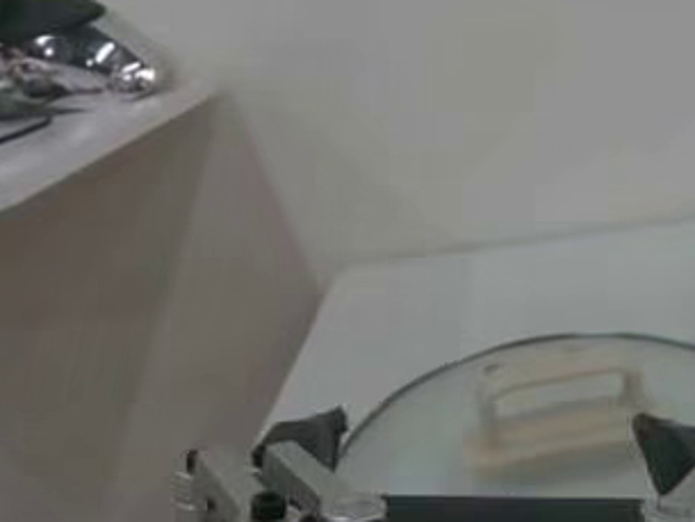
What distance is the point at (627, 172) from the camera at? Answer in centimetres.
66.4 centimetres.
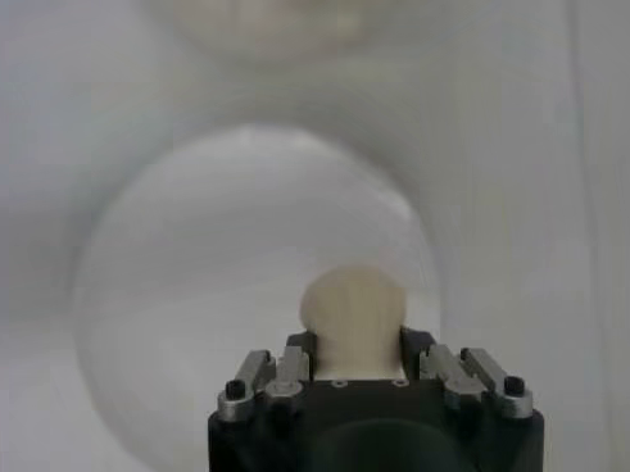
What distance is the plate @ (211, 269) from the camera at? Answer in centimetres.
37.8 centimetres.
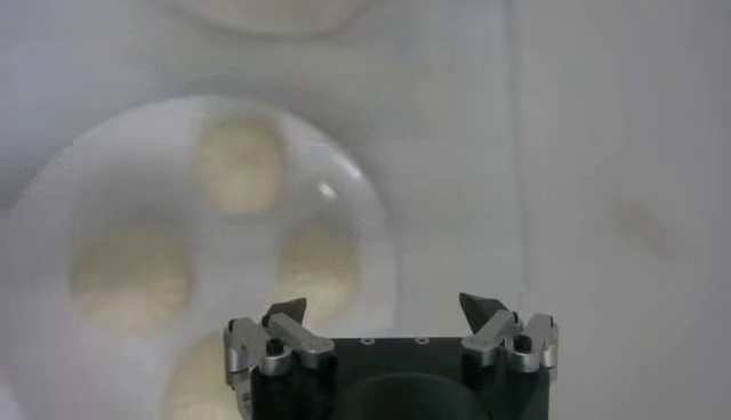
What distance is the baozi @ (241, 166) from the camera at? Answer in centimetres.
34.2 centimetres.
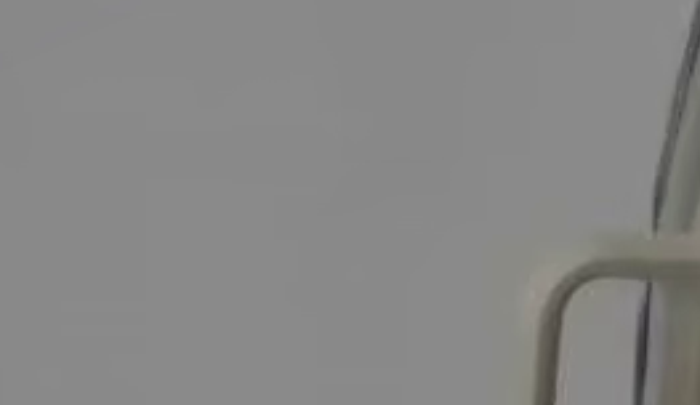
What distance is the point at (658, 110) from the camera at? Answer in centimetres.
48.4 centimetres.
